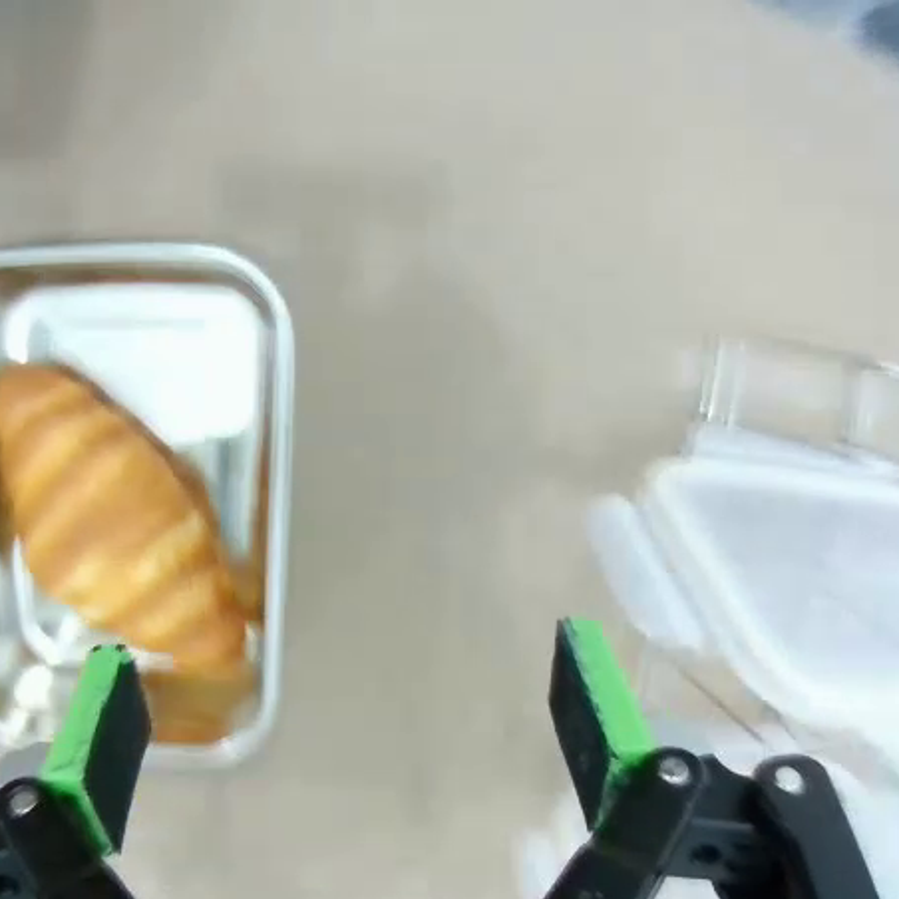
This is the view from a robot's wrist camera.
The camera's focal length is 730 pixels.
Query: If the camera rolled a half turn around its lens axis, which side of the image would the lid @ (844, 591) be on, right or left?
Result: left
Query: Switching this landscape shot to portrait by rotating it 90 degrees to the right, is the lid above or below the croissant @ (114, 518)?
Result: below
